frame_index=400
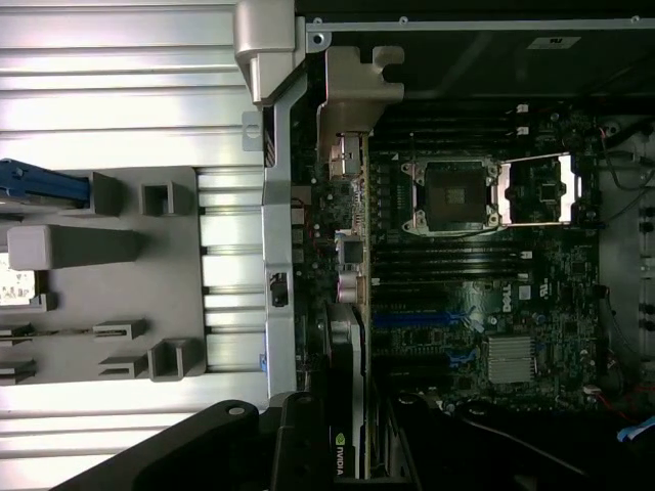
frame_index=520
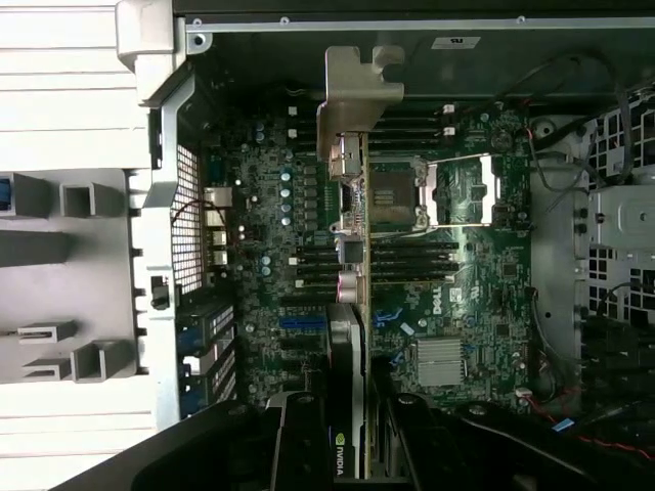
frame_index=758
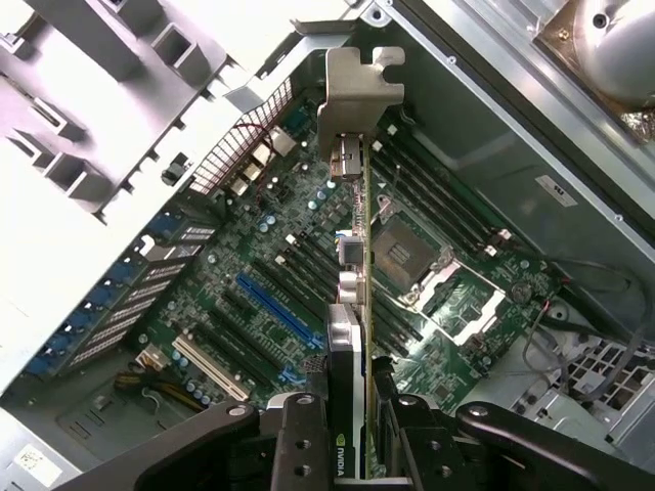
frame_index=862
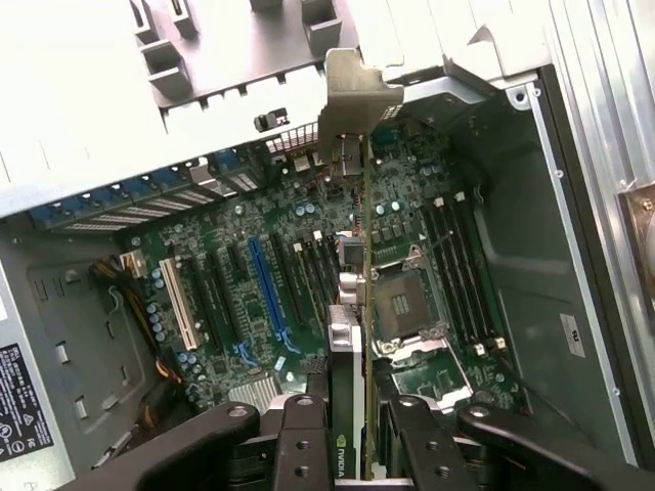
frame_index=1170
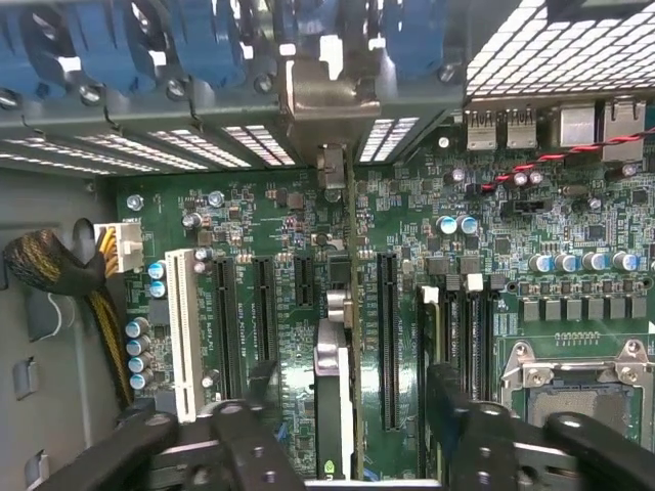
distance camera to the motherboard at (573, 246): 7.7 in
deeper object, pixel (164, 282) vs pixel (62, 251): pixel (164, 282)
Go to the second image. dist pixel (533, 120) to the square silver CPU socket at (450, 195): 4.7 in
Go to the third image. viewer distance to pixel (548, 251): 14.6 in
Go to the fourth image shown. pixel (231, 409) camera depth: 4.0 in
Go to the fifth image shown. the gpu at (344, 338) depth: 5.9 in
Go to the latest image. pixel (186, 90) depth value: 3.6 in
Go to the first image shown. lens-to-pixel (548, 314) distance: 15.3 in
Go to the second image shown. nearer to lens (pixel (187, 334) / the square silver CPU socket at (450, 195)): pixel (187, 334)
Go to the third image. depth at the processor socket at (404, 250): 15.1 in
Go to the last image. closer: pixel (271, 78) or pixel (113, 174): pixel (271, 78)
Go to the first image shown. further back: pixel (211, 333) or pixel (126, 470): pixel (211, 333)
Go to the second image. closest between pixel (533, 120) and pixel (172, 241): pixel (172, 241)
